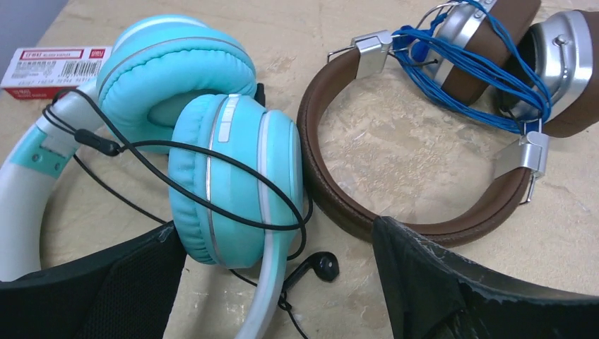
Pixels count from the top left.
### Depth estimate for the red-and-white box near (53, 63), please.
Its depth is about 8.6 in.

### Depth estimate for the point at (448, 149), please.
Its depth is about 8.7 in.

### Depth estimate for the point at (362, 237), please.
Its depth is about 7.1 in.

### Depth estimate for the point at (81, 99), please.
Its depth is about 6.6 in.

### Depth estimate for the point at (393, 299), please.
Its depth is about 4.7 in.

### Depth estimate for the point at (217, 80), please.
Its depth is about 6.1 in.

